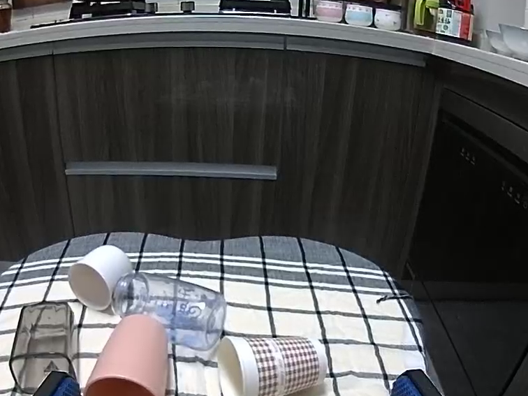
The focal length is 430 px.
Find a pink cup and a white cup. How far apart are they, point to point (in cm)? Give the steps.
Pink cup: pixel (126, 385), depth ~ 37.1 cm
White cup: pixel (95, 274), depth ~ 50.2 cm
Gap across the image ~ 11.8 cm
Depth gap = 50.2 - 37.1 = 13.1 cm
Straight-line distance = sqrt(gap across the image**2 + depth gap**2) = sqrt(11.8**2 + 13.1**2) = 17.6 cm
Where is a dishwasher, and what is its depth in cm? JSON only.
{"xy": [506, 202], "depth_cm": 67.2}
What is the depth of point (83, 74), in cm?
99.1
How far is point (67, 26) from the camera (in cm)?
90.5
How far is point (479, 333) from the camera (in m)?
0.77
